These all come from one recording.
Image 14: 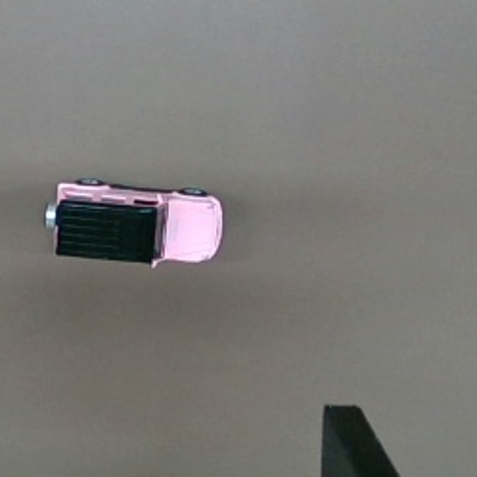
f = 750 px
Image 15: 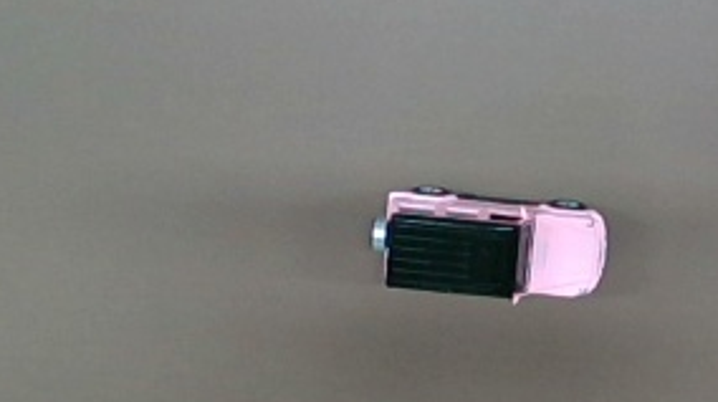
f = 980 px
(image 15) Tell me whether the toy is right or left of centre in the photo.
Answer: Right
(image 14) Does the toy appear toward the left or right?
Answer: Left
